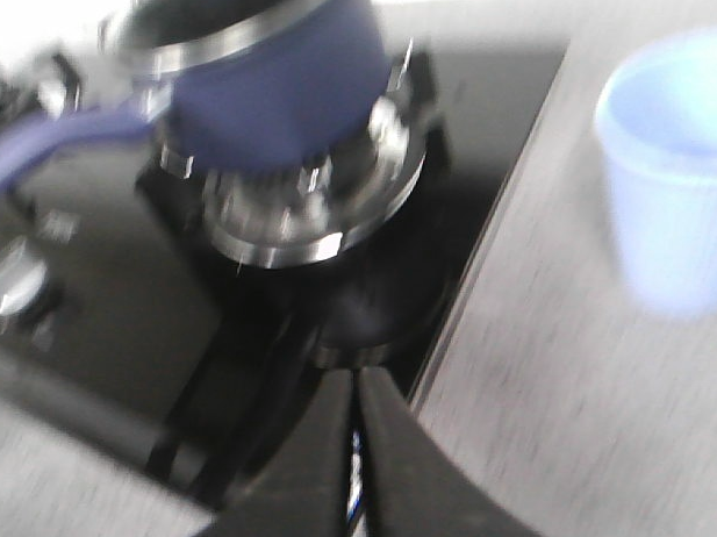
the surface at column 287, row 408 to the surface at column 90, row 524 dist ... 12cm
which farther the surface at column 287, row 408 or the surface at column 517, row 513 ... the surface at column 287, row 408
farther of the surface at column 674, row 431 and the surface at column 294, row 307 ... the surface at column 294, row 307
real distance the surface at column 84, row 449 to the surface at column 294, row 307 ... 15cm
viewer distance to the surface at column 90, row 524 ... 31cm
